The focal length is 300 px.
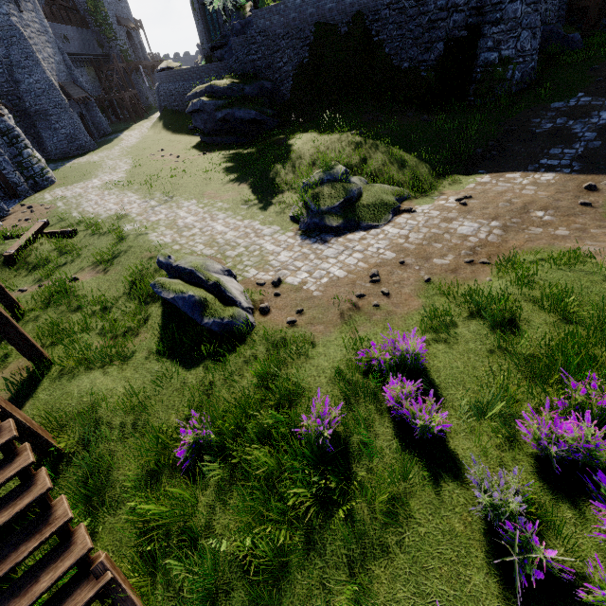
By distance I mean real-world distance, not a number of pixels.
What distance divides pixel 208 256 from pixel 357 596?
28.8 feet

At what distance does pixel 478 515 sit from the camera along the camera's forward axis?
3.17 meters

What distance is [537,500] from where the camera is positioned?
321cm

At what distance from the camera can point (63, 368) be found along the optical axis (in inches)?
242

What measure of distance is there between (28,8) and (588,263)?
43885mm

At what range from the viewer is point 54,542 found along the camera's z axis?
3.79 metres

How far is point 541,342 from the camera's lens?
4855 millimetres

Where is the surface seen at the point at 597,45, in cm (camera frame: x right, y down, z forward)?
(1371, -1198, 1412)

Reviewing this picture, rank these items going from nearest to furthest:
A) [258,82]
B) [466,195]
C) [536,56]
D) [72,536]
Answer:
[72,536], [466,195], [536,56], [258,82]

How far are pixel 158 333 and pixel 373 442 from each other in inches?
211

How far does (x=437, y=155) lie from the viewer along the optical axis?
12.2 metres

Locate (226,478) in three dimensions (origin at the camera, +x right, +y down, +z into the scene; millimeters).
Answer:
(-1083, 2495, 4305)

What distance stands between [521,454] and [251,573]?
11.0 feet

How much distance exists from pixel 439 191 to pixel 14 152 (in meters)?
24.3

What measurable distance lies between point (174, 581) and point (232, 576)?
691mm

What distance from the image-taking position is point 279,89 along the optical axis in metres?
22.5

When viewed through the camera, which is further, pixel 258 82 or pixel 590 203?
pixel 258 82

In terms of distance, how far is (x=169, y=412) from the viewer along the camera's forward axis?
533 cm

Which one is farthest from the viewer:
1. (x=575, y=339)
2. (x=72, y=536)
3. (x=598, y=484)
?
(x=575, y=339)

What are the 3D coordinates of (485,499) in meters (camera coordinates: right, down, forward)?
(1.86, 2.00, 3.08)

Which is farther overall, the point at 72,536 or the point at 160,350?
the point at 160,350

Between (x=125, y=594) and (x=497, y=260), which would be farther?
(x=497, y=260)

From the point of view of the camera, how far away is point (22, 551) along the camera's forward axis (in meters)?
3.14
